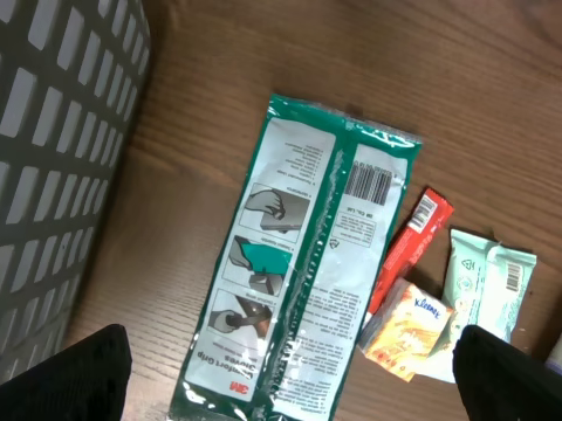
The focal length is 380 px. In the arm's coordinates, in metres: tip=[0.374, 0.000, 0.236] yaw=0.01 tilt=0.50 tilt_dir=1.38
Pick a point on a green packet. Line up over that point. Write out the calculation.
Green packet: at (328, 176)
Spot straight below the gripper: (260, 259)
Gap right in the image: about 0.057 m
Gap up in the image: about 0.070 m
Image right, in the arm's axes = (cos(yaw), sin(yaw)) = (cos(0.01), sin(0.01)) = (1.000, 0.010)
Image up, in the arm's axes = (-sin(yaw), cos(yaw)) = (-0.010, 1.000)
Move = gap right * image right + gap up * image up = 0.057 * (1.000, 0.010) + 0.070 * (-0.010, 1.000) = (0.056, 0.071) m
New position = tip + move = (0.374, 0.000) + (0.056, 0.071) = (0.430, 0.071) m
Length of the move = sqrt(0.056^2 + 0.071^2) = 0.090 m
Lined up before the move (within 0.02 m)? 0.090 >= 0.02, so no
